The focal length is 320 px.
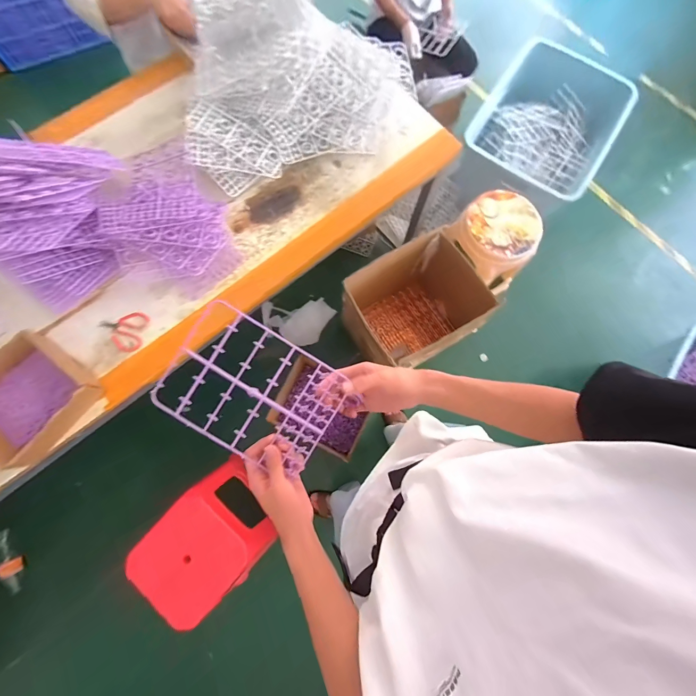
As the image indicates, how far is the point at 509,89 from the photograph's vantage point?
4.583 feet

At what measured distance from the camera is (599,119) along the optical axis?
127.9cm

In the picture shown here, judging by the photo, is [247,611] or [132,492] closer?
[132,492]

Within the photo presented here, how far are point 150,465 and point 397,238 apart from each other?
1.66 meters

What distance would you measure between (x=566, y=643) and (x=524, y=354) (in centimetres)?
190.7

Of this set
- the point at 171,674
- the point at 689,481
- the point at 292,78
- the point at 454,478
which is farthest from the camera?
the point at 171,674

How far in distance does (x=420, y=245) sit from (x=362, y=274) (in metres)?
0.23

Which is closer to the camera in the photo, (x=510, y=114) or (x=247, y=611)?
(x=510, y=114)

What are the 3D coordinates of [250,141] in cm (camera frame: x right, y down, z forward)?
(-24.0, -51.2, 79.2)

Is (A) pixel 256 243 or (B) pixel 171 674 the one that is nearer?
(A) pixel 256 243

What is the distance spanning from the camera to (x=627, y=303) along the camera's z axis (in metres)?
1.49

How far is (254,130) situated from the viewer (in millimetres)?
791

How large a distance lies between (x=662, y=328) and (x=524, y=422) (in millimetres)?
1560

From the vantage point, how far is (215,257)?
0.76 metres

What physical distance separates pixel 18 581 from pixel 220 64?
1836 mm

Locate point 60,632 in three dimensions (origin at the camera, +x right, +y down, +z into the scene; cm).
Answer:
(-113.8, 113.0, 126.9)

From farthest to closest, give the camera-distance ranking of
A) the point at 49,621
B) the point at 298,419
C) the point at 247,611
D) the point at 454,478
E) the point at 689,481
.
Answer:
the point at 247,611 → the point at 49,621 → the point at 298,419 → the point at 454,478 → the point at 689,481

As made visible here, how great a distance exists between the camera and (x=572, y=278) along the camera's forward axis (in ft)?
5.20

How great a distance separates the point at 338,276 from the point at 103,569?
168.2cm

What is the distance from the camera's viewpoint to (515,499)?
0.31 m

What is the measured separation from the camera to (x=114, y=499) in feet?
4.92

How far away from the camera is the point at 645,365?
147.5cm

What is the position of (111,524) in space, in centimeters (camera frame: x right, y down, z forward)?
(-109.4, 81.6, 147.9)
